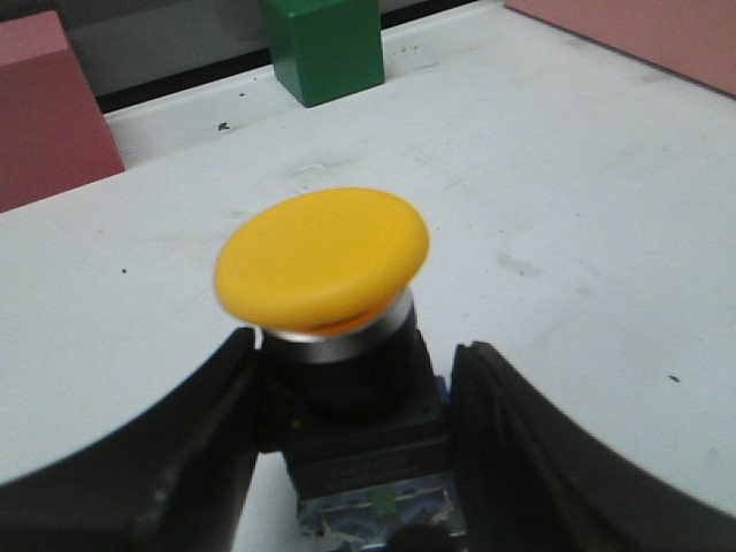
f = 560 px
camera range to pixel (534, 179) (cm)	23.5
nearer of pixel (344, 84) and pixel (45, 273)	pixel (45, 273)
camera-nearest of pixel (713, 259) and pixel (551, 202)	pixel (713, 259)
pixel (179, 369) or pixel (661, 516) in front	pixel (661, 516)
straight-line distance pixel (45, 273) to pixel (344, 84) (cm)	16.9
